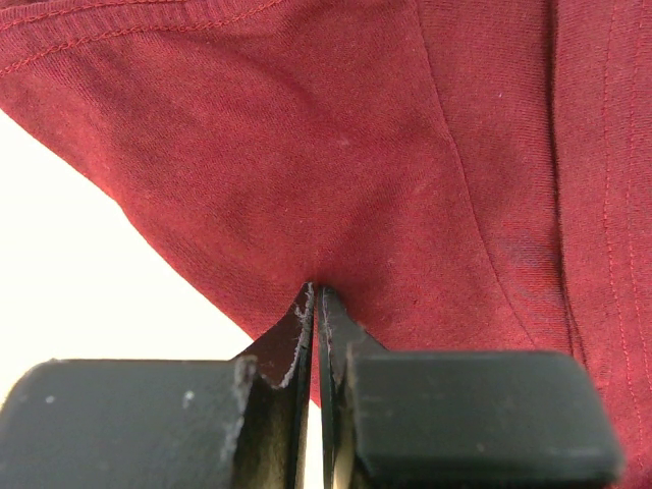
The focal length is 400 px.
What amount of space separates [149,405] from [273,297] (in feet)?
0.380

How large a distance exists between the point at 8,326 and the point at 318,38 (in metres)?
0.183

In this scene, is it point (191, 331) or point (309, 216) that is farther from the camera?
point (191, 331)

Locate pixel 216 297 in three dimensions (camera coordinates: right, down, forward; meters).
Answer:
(-0.040, 0.019, 0.145)

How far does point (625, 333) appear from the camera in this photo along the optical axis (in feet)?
0.442

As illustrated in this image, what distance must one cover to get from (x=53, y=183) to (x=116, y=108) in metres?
0.057

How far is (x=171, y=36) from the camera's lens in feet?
0.342

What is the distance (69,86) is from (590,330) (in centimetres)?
17.9

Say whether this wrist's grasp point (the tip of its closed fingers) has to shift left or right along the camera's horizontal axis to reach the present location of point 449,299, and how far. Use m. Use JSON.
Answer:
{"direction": "right", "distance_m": 0.047}

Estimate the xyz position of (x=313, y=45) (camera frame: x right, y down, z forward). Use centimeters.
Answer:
(-0.4, -5.4, 10.6)

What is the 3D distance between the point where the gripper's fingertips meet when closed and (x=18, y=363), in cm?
15.1

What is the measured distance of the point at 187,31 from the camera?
10.4cm

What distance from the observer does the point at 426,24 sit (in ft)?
0.336

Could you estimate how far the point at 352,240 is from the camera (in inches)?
5.24

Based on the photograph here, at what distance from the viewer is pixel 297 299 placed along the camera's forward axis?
0.132 metres

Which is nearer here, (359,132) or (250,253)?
(359,132)

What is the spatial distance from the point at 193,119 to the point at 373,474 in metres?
0.108

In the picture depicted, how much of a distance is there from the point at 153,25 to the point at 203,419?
0.350ft

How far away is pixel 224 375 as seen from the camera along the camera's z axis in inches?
1.34

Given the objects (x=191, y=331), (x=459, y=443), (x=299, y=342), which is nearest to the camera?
(x=459, y=443)

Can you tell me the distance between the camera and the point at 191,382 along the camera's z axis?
1.29 inches

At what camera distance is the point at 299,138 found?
11.7 cm

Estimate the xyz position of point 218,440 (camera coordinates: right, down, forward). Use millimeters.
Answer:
(-9, 15, 31)

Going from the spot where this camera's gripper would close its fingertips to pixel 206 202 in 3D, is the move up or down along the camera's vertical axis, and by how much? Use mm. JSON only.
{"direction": "up", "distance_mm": 32}

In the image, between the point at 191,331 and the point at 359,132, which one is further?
the point at 191,331

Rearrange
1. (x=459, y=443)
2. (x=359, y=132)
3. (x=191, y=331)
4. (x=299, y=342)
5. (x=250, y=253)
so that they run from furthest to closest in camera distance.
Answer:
(x=191, y=331) → (x=250, y=253) → (x=359, y=132) → (x=299, y=342) → (x=459, y=443)

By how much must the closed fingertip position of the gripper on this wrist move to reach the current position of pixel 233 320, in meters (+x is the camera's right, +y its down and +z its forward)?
(-0.032, 0.010, 0.001)
